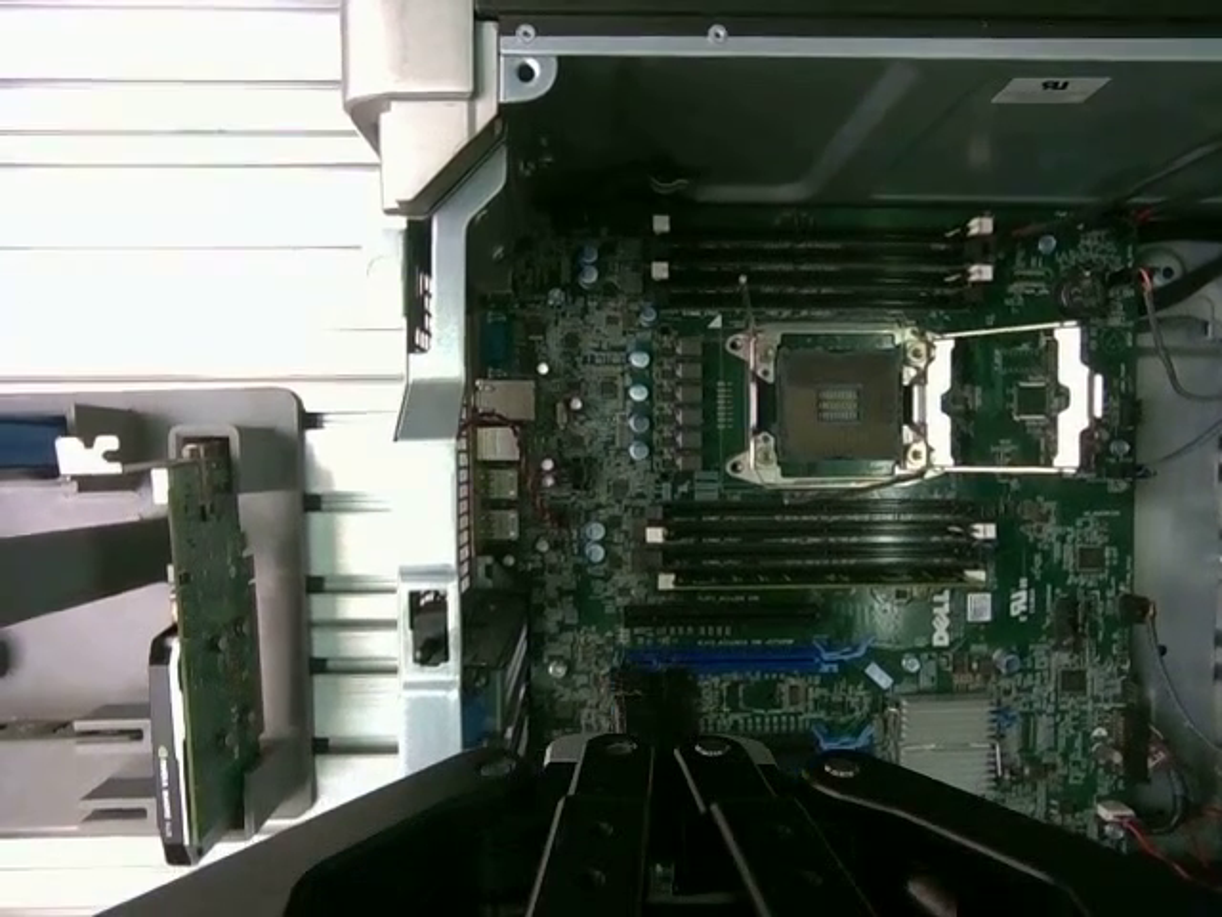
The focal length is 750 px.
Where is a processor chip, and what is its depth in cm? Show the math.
Pixel: (837, 396)
Edges: (778, 405), (900, 405)
Apparent size = 900 - 778 = 122 px
Actual size: about 5.7 cm
Distance = focal length * actual size / apparent size = 750 * 5.7 / 122 = 35.0 cm
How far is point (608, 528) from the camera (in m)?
0.35
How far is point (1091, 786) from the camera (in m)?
0.35
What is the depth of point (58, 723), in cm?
35.2
